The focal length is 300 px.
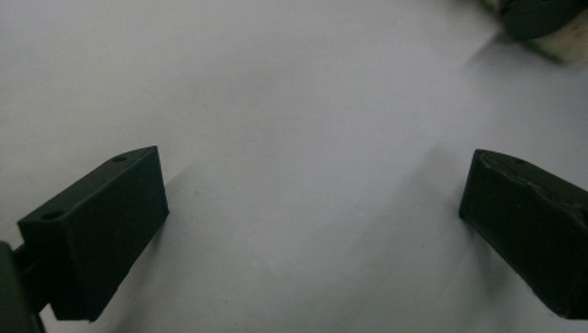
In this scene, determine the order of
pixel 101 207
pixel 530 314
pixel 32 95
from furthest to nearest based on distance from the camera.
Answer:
pixel 32 95 > pixel 530 314 > pixel 101 207

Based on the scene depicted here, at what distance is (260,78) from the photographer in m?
0.117

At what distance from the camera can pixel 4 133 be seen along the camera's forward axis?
10.5cm

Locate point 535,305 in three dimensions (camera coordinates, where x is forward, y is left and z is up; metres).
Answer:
(0.087, -0.070, -0.040)

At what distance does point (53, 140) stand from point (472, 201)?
0.135 metres

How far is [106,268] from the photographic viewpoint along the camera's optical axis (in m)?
0.062

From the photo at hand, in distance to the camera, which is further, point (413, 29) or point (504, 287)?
point (413, 29)

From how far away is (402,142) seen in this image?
10.8 cm

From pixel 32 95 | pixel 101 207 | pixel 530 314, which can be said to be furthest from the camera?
pixel 32 95

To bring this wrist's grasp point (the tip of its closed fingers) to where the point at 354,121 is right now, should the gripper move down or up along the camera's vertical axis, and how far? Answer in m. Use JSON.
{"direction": "up", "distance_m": 0.019}

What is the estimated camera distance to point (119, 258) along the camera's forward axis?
0.067m

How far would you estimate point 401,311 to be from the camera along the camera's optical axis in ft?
0.279

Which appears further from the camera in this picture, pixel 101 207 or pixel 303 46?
pixel 303 46

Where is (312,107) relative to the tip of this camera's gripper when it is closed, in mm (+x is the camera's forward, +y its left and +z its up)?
(1, 3, 24)

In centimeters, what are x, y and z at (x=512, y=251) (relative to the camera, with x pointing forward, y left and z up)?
(6.8, -5.0, -1.9)

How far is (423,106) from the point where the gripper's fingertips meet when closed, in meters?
0.047

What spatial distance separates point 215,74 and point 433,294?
10.7 centimetres

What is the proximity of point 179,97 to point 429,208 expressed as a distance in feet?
0.317

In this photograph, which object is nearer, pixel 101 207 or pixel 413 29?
pixel 101 207

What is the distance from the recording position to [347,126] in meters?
0.109

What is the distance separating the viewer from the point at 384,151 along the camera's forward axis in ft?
0.347

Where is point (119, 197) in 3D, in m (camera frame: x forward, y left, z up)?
(0.066, 0.039, -0.007)

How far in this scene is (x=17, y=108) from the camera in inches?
4.30

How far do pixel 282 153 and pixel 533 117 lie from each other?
97mm

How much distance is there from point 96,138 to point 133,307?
0.059 metres

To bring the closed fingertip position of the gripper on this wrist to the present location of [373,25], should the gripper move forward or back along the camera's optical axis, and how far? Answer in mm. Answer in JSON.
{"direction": "forward", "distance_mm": 19}

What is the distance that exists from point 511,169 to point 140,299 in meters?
0.101
